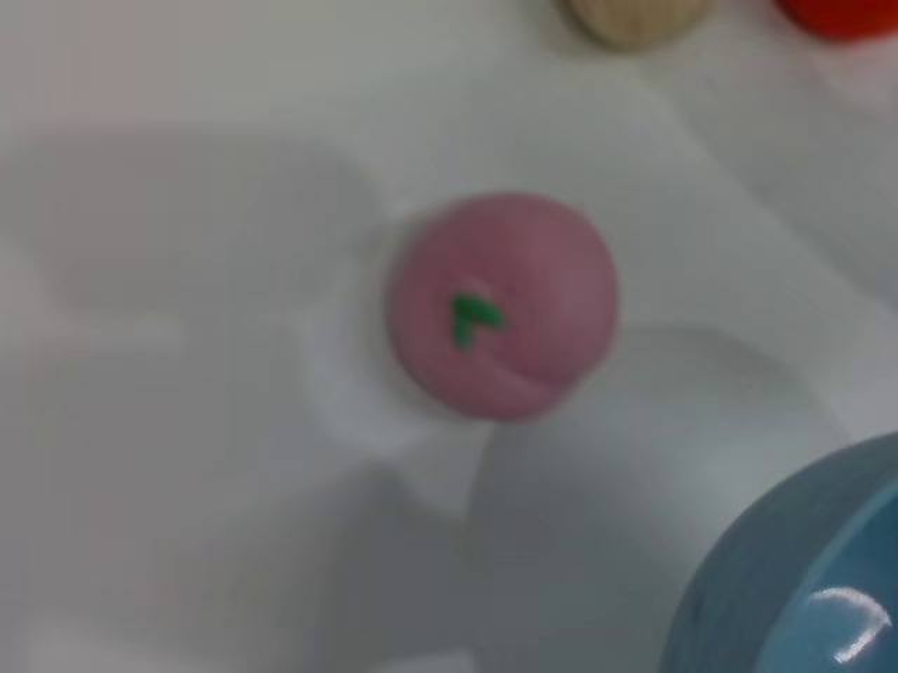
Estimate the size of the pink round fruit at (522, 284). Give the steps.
Physical size ≈ 6.4 cm
Edges: (421, 386), (587, 220)
Size in the image = √((587 − 421)² + (386 − 220)²) = 235 px
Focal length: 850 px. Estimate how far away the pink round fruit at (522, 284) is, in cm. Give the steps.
Distance from the camera = focal length × physical size ÷ size in the image = 850 × 6.4 ÷ 235 = 23.1 cm
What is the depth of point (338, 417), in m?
0.243
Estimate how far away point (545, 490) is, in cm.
25.5
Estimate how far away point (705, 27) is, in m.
0.321
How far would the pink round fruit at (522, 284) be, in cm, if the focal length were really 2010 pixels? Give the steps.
Distance from the camera = focal length × physical size ÷ size in the image = 2010 × 6.4 ÷ 235 = 54.7 cm
